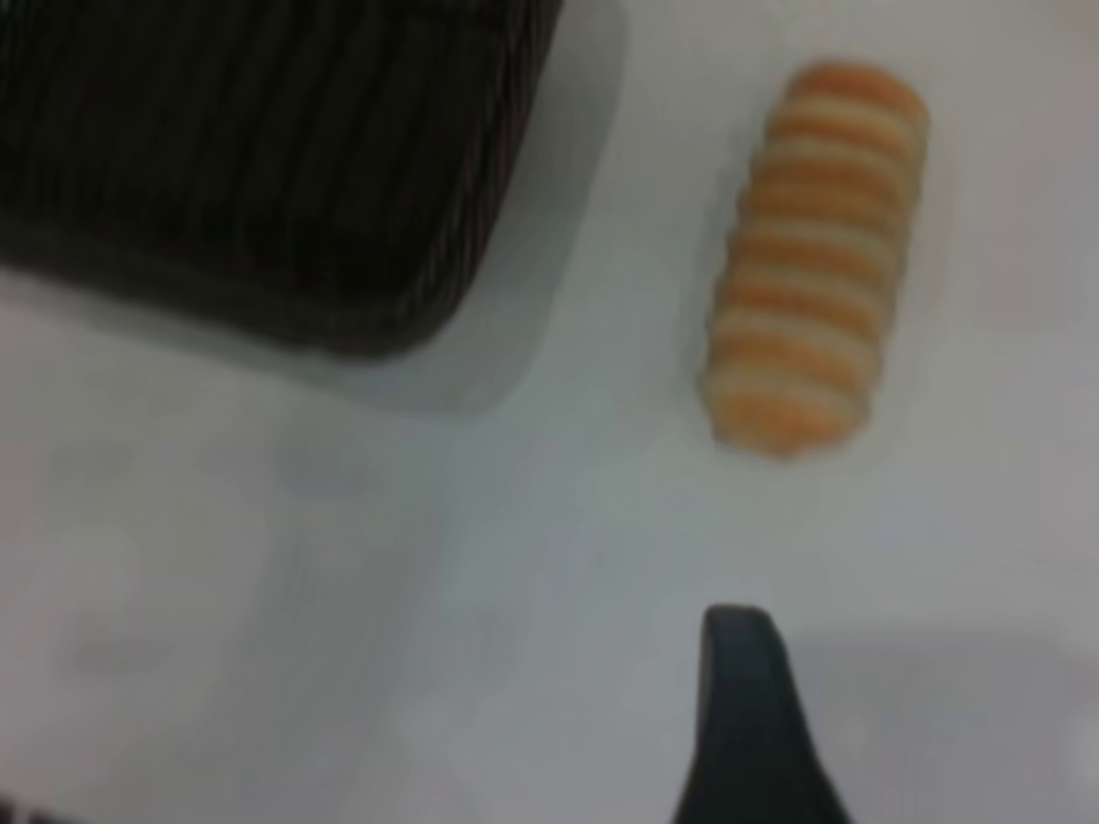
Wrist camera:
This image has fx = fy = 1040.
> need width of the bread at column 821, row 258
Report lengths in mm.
63
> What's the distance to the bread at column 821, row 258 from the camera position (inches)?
14.6
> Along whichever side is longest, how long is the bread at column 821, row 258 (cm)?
14.9
